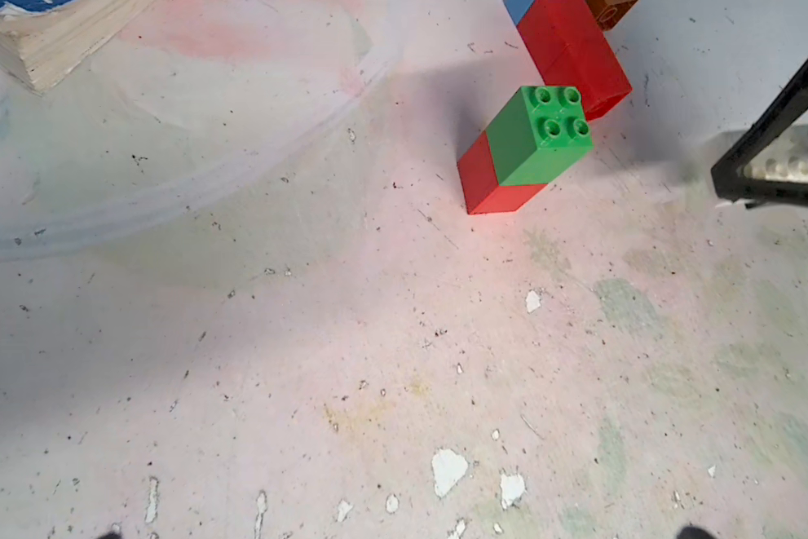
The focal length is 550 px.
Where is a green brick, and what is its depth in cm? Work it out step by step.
Pixel: (540, 133)
Edge pixels: (489, 146), (586, 123)
Size in the image = √((586 - 489)² + (146 - 123)²) = 100 px
Actual size ≈ 4.8 cm
Depth = focal length · actual size / size in the image = 550 · 4.8 / 100 = 26.4 cm
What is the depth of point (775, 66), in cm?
45.0
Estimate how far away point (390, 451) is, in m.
0.266
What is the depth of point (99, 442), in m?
0.232
